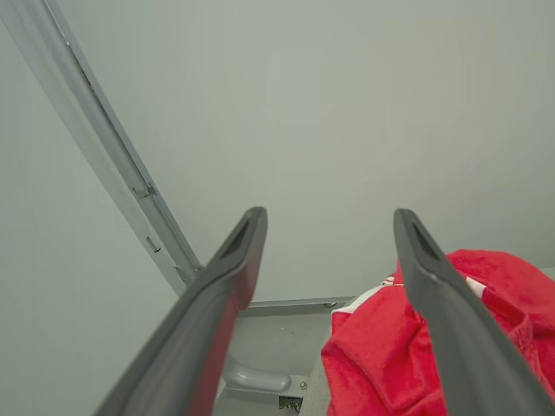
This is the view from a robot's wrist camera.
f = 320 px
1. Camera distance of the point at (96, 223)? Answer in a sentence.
The point at (96, 223) has a depth from the camera of 21.4 in.
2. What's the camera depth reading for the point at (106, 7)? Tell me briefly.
The point at (106, 7) sits 27.0 in from the camera.
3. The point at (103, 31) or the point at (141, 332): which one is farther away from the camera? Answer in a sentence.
Comparing the point at (103, 31) with the point at (141, 332), the object at greater depth is the point at (103, 31).
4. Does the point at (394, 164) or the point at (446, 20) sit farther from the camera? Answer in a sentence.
Of the point at (394, 164) and the point at (446, 20), the more distant from the viewpoint is the point at (394, 164).
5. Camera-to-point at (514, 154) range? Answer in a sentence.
The distance between the lens and the point at (514, 154) is 20.3 in.
